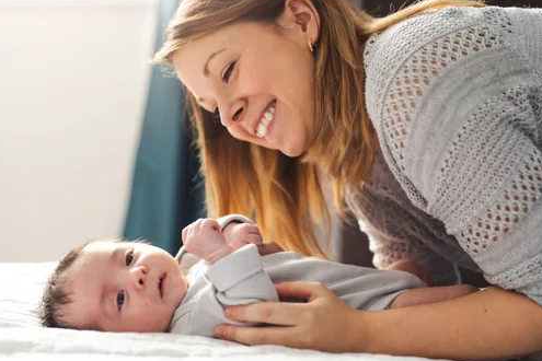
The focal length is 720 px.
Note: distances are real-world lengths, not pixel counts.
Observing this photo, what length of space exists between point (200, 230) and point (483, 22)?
22.4 inches

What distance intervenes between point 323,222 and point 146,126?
0.93m

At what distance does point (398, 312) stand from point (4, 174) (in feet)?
5.99

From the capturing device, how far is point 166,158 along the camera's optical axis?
2330mm

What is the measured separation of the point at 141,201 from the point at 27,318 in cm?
122

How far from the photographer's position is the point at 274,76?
1246mm

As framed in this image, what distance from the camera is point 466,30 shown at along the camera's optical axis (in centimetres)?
103

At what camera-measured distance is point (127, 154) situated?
8.24 feet

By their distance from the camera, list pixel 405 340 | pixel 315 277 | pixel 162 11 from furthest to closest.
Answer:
1. pixel 162 11
2. pixel 315 277
3. pixel 405 340

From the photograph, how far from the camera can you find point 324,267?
123 cm

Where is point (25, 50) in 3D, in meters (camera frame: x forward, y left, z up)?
(2.47, 0.83, 0.44)

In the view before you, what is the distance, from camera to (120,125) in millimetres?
2507

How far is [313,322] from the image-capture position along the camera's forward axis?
3.25 ft

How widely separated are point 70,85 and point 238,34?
1385 millimetres

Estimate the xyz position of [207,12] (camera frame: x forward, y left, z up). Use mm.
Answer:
(1257, 111, 293)

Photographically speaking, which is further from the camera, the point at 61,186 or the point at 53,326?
the point at 61,186

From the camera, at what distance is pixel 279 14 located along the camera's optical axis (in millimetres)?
1273

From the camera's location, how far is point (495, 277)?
98 centimetres

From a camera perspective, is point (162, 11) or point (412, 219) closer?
point (412, 219)

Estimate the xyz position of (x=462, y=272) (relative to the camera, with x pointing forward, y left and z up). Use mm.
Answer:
(1915, -512, -247)

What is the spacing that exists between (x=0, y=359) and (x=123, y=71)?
67.5 inches

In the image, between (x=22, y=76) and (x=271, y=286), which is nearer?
(x=271, y=286)

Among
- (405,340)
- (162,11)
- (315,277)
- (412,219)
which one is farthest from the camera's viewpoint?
(162,11)
